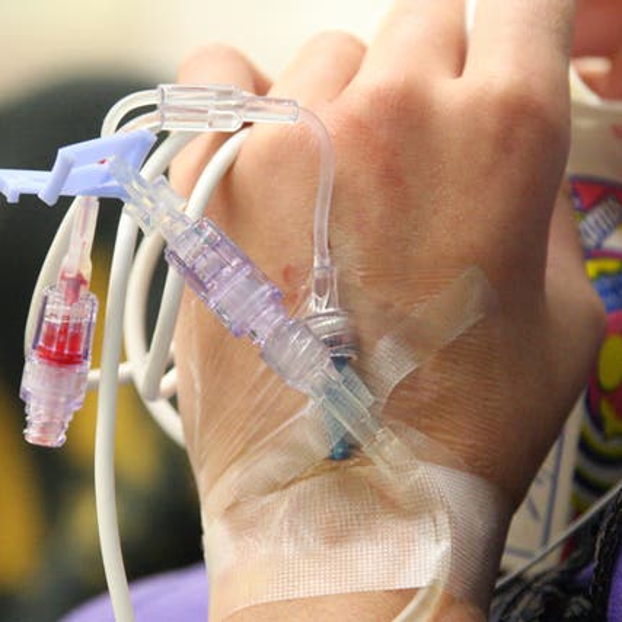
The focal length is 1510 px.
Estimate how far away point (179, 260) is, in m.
0.29
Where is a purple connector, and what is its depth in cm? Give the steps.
Position in the image: (57, 366)
Edge pixels: (41, 445), (73, 292)
Size in pixels = √((73 - 41)² + (445 - 292)²) = 156 px
Real size ≈ 3.0 cm
Distance = focal length × real size / size in pixels = 1510 × 3.0 / 156 = 29.0 cm
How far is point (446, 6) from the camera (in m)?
0.34
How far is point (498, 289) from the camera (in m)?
0.31
